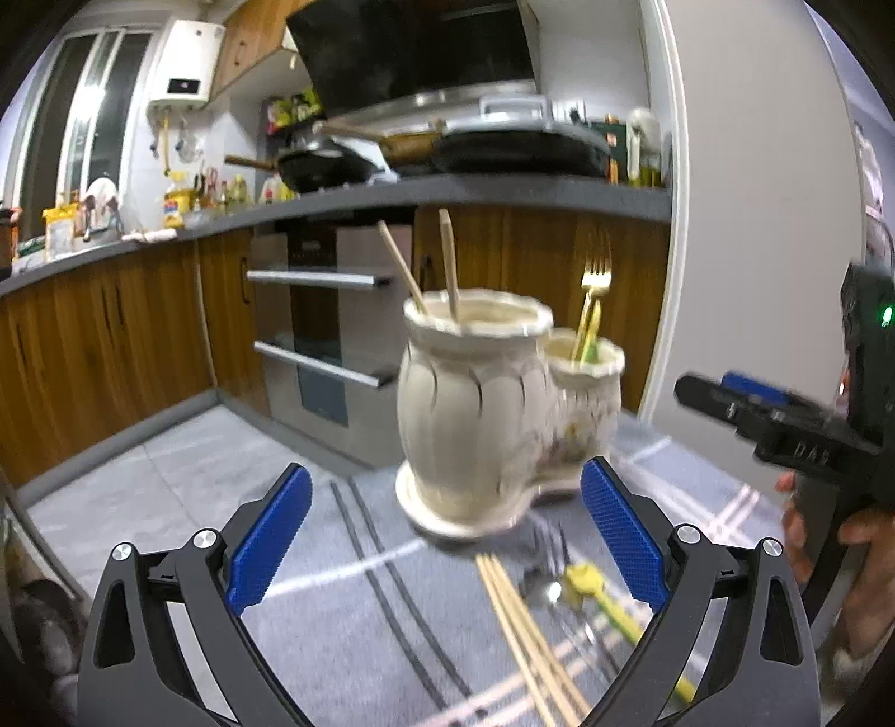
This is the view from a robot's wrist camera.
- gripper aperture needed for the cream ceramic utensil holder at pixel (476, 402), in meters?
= 0.087
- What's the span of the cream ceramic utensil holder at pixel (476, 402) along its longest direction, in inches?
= 6.5
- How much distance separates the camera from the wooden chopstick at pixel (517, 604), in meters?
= 0.169
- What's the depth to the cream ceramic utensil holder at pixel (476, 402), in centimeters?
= 17.1
